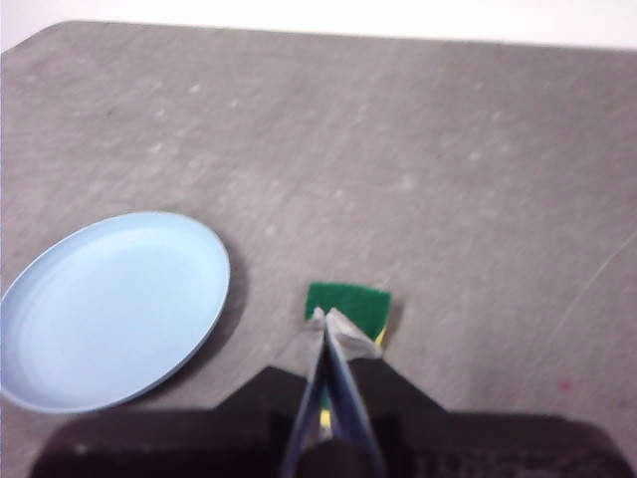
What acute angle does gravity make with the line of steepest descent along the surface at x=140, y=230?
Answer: about 53 degrees
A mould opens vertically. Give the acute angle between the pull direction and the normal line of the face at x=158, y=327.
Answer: about 1 degree
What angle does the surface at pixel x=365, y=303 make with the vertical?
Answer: about 70 degrees
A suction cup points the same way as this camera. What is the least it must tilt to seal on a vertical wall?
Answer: about 47 degrees
